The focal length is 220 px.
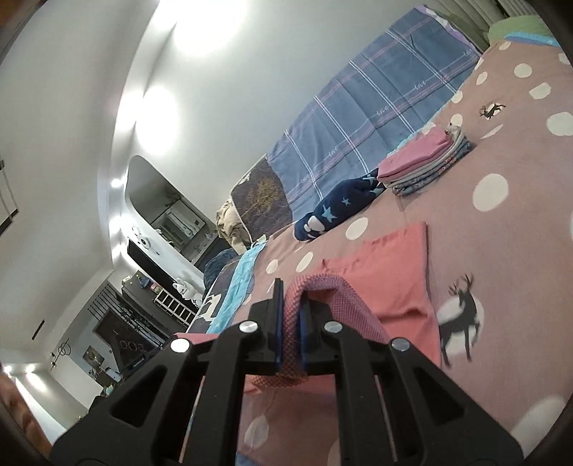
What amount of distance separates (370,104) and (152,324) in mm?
5150

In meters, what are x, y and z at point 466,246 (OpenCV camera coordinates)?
(0.237, 0.025, 0.219)

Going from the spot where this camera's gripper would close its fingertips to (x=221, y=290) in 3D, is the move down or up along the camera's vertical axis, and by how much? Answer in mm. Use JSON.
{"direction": "down", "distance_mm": 303}

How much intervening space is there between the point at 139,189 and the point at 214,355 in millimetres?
3819

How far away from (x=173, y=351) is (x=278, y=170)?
4.711 ft

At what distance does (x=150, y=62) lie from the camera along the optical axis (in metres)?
1.243

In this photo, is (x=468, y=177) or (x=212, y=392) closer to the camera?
(x=212, y=392)

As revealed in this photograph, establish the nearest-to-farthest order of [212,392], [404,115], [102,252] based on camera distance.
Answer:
[212,392]
[404,115]
[102,252]

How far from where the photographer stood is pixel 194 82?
1372 mm

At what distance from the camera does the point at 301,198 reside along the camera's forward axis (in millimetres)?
1321

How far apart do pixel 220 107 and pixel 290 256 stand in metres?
1.310

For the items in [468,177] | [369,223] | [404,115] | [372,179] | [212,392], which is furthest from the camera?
[404,115]

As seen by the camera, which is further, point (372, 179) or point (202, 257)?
point (202, 257)

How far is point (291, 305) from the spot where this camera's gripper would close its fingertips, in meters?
0.032

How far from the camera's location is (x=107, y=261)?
3.668 m

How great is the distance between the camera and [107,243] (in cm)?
325.4

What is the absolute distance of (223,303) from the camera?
3.222 ft

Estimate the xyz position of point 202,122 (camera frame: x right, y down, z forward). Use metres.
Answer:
(-0.699, -0.864, 1.568)

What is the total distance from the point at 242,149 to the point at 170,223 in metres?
3.230

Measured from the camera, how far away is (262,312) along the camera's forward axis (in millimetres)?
92

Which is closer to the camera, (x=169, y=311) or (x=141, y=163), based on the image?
(x=141, y=163)

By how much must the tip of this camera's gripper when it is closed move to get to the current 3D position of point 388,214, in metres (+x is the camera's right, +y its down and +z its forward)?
(0.218, -0.064, 0.311)

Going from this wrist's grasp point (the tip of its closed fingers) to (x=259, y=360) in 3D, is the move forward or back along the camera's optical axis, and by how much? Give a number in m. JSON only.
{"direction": "back", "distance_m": 0.062}

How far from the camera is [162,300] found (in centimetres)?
400.2

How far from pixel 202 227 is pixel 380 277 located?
14.339 feet

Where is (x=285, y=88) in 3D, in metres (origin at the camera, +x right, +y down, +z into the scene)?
(-0.012, -0.900, 1.218)

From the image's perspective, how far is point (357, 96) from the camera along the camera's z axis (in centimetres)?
96.2
